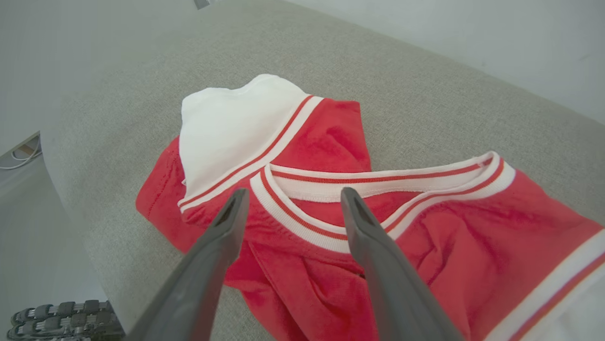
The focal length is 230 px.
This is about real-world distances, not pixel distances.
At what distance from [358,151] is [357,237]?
11.6 centimetres

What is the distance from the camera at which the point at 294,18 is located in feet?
1.224

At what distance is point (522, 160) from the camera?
0.653 feet

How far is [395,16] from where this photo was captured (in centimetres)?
44.7

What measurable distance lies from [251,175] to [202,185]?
0.038m

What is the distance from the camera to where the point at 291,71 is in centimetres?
28.4

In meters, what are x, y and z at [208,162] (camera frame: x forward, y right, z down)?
(0.177, -0.071, -0.005)

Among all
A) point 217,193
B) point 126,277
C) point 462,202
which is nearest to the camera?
point 462,202

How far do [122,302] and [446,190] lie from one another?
26.9 cm

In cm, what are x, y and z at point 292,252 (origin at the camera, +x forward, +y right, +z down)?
(14.7, -0.6, 5.3)

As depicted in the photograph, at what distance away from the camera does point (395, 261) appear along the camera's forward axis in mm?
68

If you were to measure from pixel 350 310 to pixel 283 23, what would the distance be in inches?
15.31

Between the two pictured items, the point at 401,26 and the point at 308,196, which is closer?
the point at 308,196

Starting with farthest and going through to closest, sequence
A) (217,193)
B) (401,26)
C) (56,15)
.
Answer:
(56,15) → (401,26) → (217,193)

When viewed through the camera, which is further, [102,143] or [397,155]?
[102,143]

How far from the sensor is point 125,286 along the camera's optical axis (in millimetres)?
196

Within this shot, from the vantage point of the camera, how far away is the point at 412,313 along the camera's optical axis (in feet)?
0.180

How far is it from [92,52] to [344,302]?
3.240ft

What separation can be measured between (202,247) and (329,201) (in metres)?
0.101

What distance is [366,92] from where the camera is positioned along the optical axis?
0.255m

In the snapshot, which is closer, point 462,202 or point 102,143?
point 462,202

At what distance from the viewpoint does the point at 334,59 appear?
0.958ft

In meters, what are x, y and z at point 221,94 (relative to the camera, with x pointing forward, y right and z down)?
(0.212, -0.073, -0.068)
